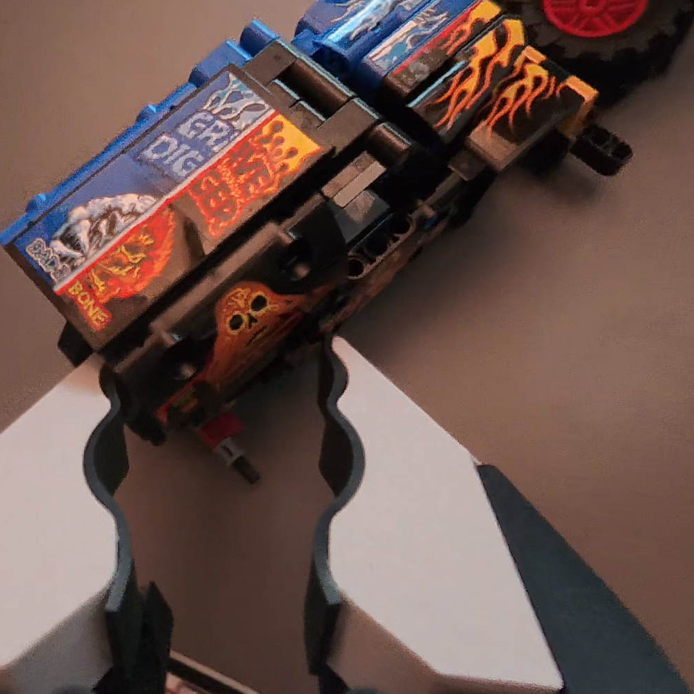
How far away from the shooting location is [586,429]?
19.5 centimetres

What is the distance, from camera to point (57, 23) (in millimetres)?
237

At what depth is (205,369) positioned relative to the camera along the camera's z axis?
0.411ft

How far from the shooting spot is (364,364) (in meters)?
0.124

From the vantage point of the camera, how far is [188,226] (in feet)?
0.370

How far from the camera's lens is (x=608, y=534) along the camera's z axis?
0.185 metres

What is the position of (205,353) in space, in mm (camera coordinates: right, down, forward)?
(-33, 2, 122)

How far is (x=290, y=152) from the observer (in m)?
0.121

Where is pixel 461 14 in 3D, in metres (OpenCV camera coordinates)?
(0.025, -0.082, 0.162)

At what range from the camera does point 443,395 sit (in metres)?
0.196

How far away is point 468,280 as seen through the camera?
0.684ft

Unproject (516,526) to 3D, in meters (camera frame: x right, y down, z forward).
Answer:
(0.023, 0.027, 0.086)
